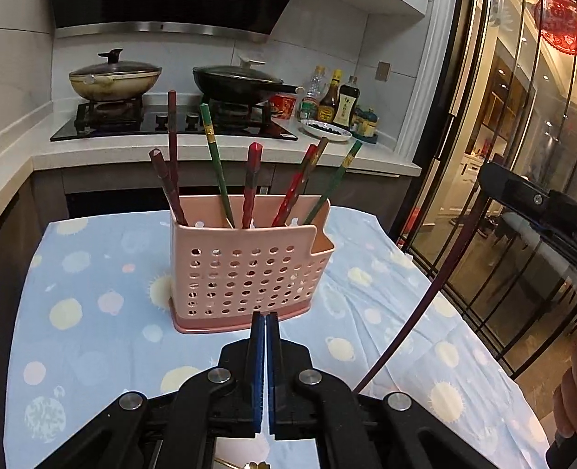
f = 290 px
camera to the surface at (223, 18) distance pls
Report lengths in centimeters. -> The range from the camera to the surface at (223, 18) is 86.7 centimeters.
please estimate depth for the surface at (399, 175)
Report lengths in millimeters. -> The depth of the surface at (399, 175) is 1065 millimeters.
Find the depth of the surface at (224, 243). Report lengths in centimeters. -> The camera is separated from the surface at (224, 243) by 24.9 centimeters.
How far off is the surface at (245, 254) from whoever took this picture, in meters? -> From the lens, the surface at (245, 254) is about 0.266 meters away.
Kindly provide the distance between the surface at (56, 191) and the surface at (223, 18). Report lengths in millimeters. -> The estimated distance from the surface at (223, 18) to the surface at (56, 191) is 875 millimeters.
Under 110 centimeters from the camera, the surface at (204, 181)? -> Yes
